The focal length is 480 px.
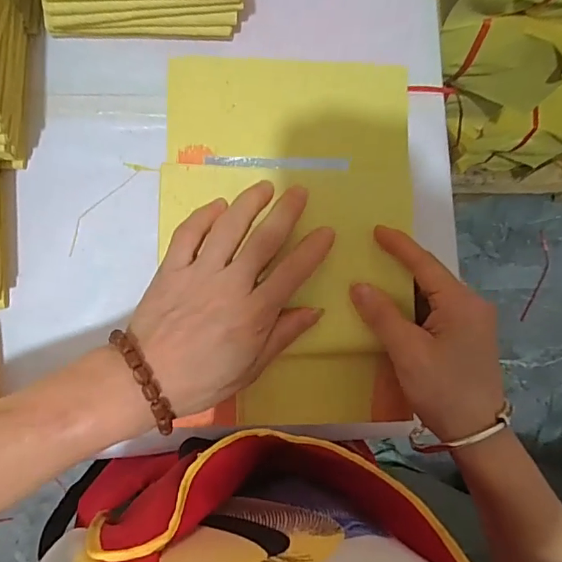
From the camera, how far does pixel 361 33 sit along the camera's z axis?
0.483 metres

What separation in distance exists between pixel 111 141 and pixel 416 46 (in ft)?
1.023

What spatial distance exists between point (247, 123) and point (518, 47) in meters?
0.543

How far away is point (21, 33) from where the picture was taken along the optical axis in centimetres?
41.2

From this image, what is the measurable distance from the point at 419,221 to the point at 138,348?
1.087 ft

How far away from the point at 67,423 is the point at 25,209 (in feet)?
0.884

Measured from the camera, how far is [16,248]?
0.423 m

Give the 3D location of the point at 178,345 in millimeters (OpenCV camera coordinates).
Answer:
(-54, 34, 253)

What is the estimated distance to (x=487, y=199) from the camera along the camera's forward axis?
4.581ft

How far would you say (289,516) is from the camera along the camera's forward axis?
0.751 ft

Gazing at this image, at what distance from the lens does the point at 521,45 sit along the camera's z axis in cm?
66.0

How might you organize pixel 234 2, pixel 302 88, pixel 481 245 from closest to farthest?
pixel 302 88 → pixel 234 2 → pixel 481 245

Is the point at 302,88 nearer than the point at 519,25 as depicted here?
Yes

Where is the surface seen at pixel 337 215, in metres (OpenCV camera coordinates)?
(0.036, -0.041, 0.306)

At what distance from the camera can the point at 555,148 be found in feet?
3.517

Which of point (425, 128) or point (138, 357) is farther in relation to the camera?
point (425, 128)

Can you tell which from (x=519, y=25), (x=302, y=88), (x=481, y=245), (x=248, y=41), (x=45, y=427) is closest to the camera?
(x=45, y=427)

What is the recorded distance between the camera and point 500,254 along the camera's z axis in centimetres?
144.3

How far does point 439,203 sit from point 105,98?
1.094 feet

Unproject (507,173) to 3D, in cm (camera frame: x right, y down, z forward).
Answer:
(63.8, -30.2, 136.6)

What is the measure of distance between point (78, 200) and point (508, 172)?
1269 mm

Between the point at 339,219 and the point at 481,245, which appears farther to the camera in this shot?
the point at 481,245

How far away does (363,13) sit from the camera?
0.484m
